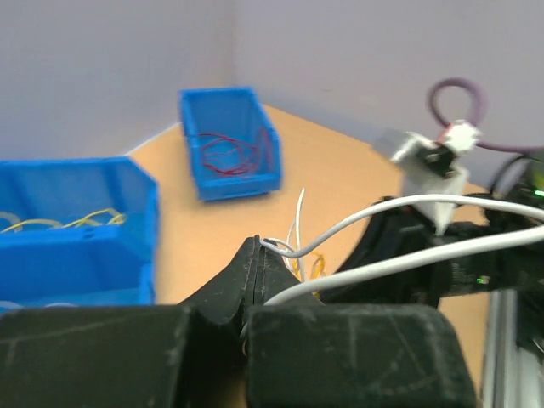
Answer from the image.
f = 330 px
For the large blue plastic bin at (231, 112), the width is 0.155 meters.
